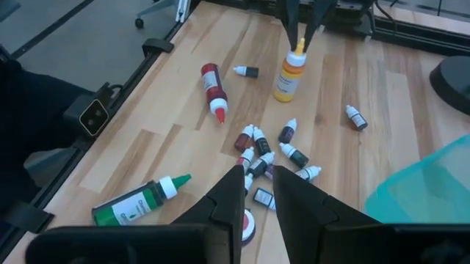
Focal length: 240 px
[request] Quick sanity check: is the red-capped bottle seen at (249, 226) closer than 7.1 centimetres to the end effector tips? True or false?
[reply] False.
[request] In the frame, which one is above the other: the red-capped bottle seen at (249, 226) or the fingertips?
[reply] The fingertips.
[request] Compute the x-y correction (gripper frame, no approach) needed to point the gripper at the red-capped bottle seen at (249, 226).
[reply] 0.2 centimetres right and 9.9 centimetres down.
